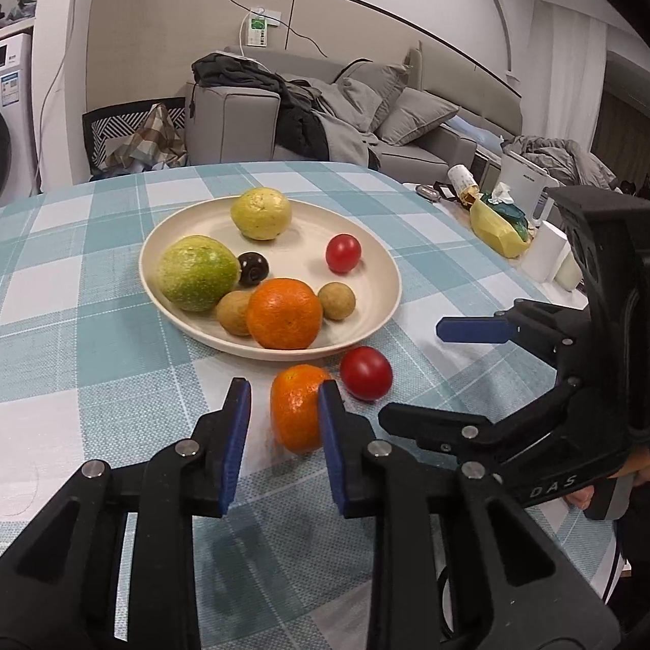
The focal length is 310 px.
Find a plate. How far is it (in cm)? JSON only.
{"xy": [297, 253], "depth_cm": 27.5}
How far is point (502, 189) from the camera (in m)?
0.63
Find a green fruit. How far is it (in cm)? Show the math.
Position in the image: (198, 268)
Opposite edges: (168, 299), (223, 245)
Apparent size = √((223 − 168)² + (299 − 245)²) = 77 px
Real size ≈ 4.7 cm
Distance from the camera = focal length × real size ÷ apparent size = 310 × 4.7 ÷ 77 = 18.9 cm
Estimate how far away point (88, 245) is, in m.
0.25
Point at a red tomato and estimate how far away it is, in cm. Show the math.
Position in the image: (365, 370)
Opposite edges: (346, 387), (386, 360)
Apparent size = √((386 − 346)² + (387 − 360)²) = 48 px
Real size ≈ 2.7 cm
Distance from the camera = focal length × real size ÷ apparent size = 310 × 2.7 ÷ 48 = 17.4 cm
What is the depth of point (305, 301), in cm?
15.8
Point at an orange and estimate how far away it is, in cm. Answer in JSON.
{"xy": [294, 391], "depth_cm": 13.2}
